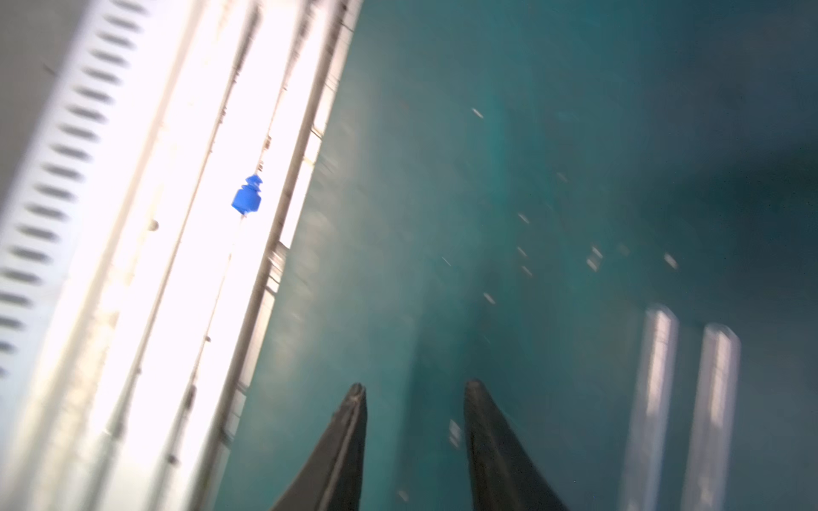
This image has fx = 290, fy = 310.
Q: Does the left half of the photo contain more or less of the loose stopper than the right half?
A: More.
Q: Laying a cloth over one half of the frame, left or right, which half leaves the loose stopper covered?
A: Left.
